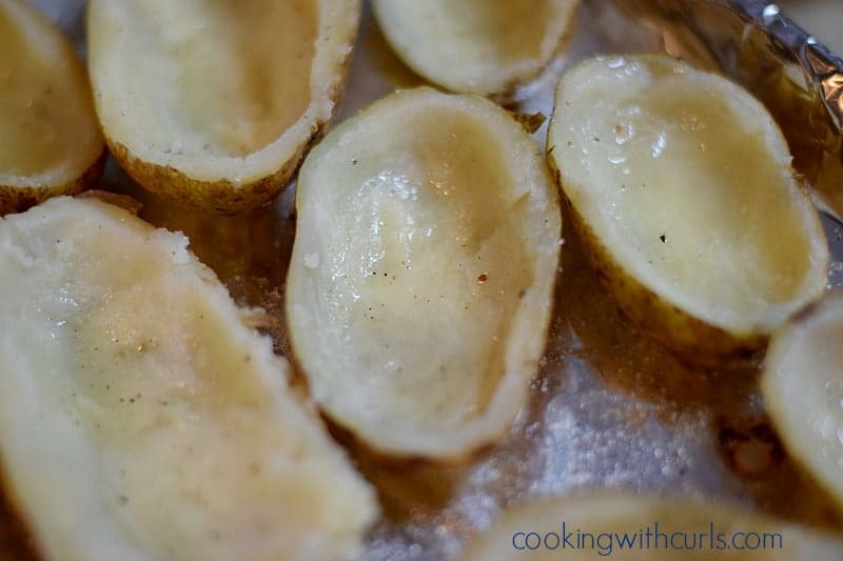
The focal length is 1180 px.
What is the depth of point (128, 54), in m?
0.271
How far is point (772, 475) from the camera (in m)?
0.253
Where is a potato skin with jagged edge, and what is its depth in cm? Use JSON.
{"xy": [684, 204], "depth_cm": 26.9}
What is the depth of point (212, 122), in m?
0.279
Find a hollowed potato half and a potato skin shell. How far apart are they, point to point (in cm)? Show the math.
Hollowed potato half: pixel (423, 271), depth ≈ 26.6 cm
Potato skin shell: pixel (226, 187), depth ≈ 25.9 cm
Difference across the image ≈ 4.7 cm
Depth difference = 26.6 − 25.9 = 0.7 cm
Straight-line distance = √(difference across the image² + depth difference²) = √(4.7² + 0.7²) = 4.8 cm
